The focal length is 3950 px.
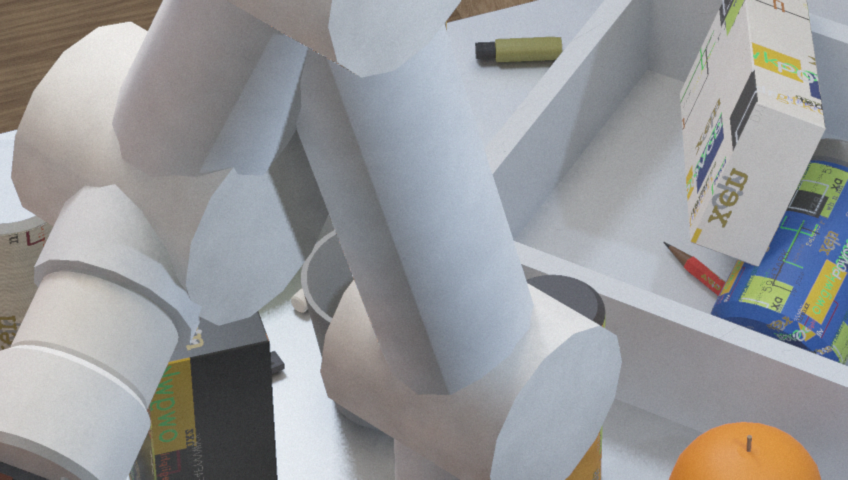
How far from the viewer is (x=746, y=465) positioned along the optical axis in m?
2.005

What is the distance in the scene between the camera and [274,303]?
2200 mm

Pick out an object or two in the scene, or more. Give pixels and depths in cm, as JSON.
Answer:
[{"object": "plug", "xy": [520, 49], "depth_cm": 233.7}]

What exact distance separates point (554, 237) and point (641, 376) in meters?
0.140

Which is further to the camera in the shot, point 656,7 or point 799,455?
point 656,7

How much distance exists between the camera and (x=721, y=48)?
2190mm

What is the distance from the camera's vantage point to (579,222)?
7.348ft

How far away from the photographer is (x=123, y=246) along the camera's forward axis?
1692mm

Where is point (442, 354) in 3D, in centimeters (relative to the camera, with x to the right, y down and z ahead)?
(0.8, 5.2, 181.0)

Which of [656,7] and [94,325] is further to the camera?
[656,7]

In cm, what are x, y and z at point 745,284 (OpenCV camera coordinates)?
(17.1, 2.4, 209.7)

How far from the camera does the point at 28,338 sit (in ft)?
5.537

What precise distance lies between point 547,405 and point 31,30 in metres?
1.818

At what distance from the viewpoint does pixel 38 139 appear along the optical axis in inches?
68.09

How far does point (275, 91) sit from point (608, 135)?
0.674 meters

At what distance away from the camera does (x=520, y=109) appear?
2.202m

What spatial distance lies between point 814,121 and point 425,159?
424 millimetres

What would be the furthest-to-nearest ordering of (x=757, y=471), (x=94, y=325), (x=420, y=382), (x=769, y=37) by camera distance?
(x=769, y=37)
(x=757, y=471)
(x=420, y=382)
(x=94, y=325)
